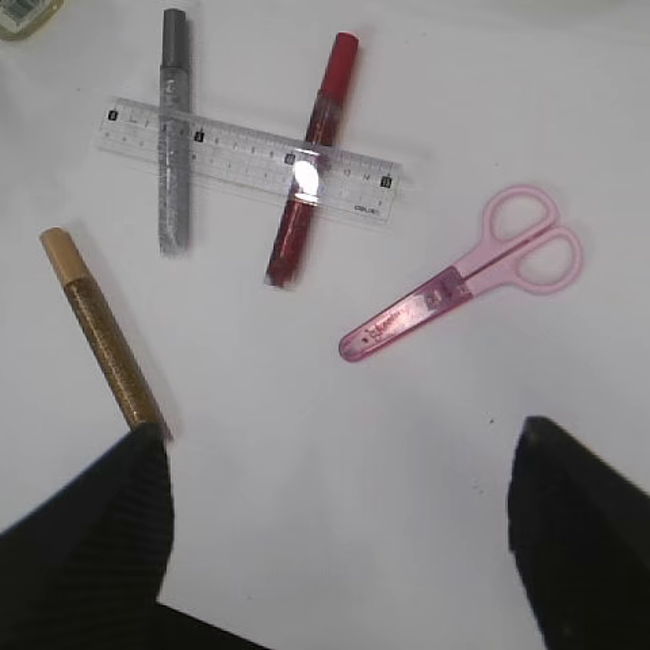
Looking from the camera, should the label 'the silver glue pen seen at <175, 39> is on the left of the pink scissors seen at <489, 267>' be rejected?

no

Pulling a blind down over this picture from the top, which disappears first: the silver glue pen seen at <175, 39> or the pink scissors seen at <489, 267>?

the silver glue pen

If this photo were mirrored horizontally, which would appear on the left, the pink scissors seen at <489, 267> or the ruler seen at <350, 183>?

the pink scissors

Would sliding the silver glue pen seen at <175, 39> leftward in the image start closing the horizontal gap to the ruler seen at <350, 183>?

no

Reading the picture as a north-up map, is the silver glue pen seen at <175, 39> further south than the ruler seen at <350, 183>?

no

